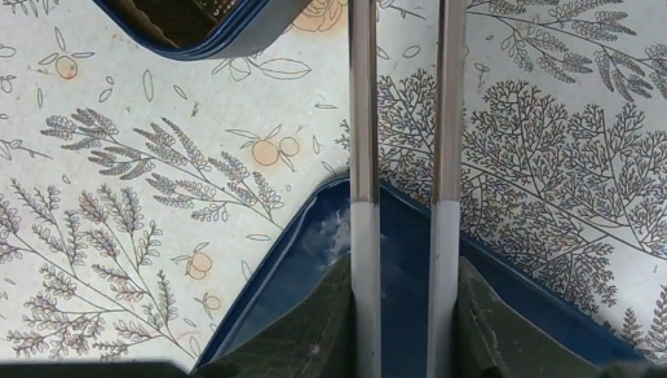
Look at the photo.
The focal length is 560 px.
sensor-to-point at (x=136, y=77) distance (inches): 9.7
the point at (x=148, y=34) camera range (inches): 7.2
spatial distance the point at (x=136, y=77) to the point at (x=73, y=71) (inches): 1.1
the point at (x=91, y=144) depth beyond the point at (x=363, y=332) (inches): 5.8
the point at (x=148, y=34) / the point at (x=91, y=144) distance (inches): 3.6
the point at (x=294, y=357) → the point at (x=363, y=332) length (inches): 1.2
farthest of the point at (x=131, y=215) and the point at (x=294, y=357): point at (x=131, y=215)
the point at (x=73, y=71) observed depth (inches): 9.8
